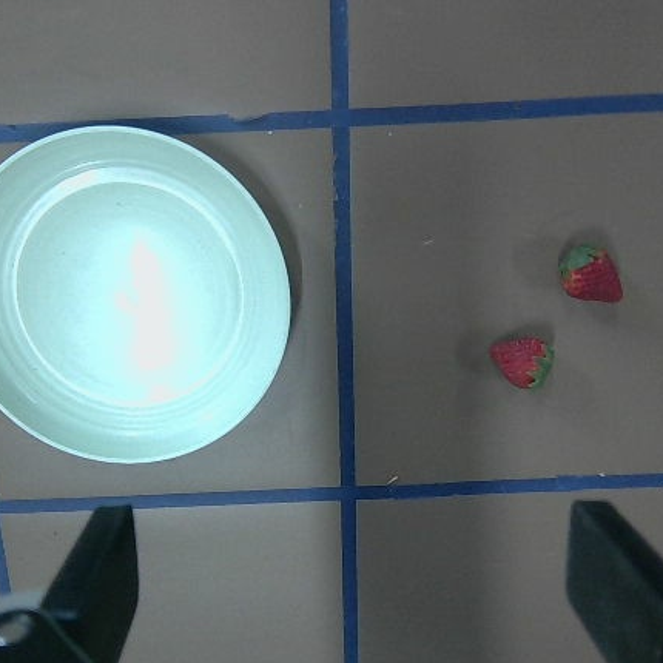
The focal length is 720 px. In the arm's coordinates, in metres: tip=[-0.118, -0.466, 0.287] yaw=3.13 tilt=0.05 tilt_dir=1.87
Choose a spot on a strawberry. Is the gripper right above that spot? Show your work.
Strawberry: pixel (589, 276)
Going straight down, the gripper lands at: (321, 287)
Gap right in the picture ≈ 0.152 m
Gap up in the picture ≈ 0.009 m
Picture right, in the arm's axes = (cos(yaw), sin(yaw)) = (cos(3.13), sin(3.13)) = (-1.000, 0.012)
Picture up, in the arm's axes = (-sin(yaw), cos(yaw)) = (-0.012, -1.000)
Move = gap right * picture right + gap up * picture up = 0.152 * (-1.000, 0.012) + 0.009 * (-0.012, -1.000) = (-0.152, -0.007) m
Goal = tip + move = (-0.118, -0.466) + (-0.152, -0.007) = (-0.270, -0.473) m
Distance to move = sqrt((-0.152)^2 + (-0.007)^2) = 0.152 m
Lined up (within 0.02 m)? 0.152 >= 0.02, so no
